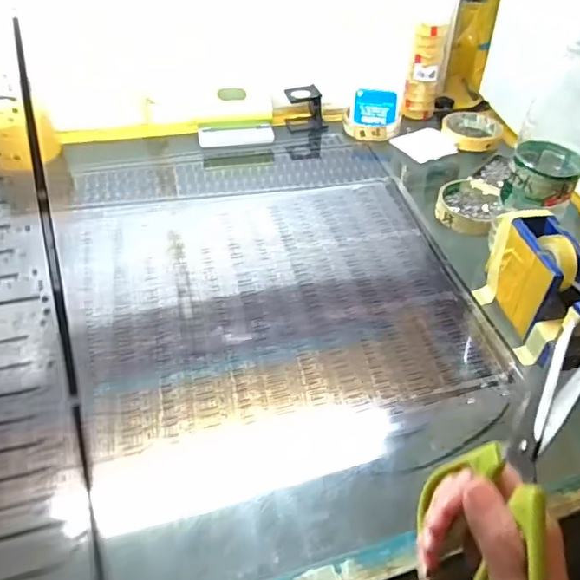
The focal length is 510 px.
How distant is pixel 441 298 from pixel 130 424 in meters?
0.295

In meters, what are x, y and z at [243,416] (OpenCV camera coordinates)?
(-0.034, 0.097, 0.389)

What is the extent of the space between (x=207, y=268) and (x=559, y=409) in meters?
0.364

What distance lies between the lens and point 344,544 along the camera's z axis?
1.065 feet

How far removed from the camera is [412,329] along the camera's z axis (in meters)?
0.451

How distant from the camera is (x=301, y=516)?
0.332 metres

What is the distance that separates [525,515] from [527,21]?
700 millimetres

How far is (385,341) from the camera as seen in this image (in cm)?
44.2

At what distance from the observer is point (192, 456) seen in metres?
0.364

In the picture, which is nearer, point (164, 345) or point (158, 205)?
point (164, 345)

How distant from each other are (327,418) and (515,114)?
601 mm

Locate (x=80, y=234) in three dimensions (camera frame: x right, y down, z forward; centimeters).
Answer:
(-21.4, -5.6, 55.8)

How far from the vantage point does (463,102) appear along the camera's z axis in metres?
0.853

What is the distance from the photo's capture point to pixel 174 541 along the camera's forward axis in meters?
0.318

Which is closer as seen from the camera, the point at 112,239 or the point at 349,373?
the point at 349,373

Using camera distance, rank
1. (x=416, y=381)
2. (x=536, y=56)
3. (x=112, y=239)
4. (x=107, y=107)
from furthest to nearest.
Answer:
(x=107, y=107) > (x=536, y=56) > (x=112, y=239) > (x=416, y=381)

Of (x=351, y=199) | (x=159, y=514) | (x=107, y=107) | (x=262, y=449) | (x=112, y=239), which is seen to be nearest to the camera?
(x=159, y=514)

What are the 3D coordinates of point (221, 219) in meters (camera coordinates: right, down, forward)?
(-0.073, -0.077, 0.577)

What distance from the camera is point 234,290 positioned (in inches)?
19.51

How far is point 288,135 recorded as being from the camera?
2.451 ft

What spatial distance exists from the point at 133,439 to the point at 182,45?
657mm

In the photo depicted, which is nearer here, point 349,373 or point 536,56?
point 349,373

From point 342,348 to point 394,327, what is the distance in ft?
0.179
